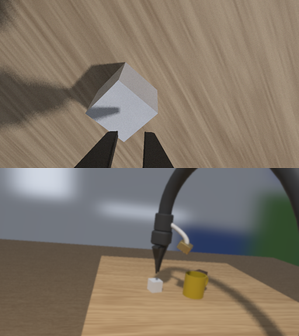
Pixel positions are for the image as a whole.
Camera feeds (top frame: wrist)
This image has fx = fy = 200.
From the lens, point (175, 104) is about 19 cm away.
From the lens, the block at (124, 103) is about 14 cm away.
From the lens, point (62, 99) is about 19 cm away.
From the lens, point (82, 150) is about 21 cm away.
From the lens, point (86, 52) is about 17 cm away.
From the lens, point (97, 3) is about 15 cm away.
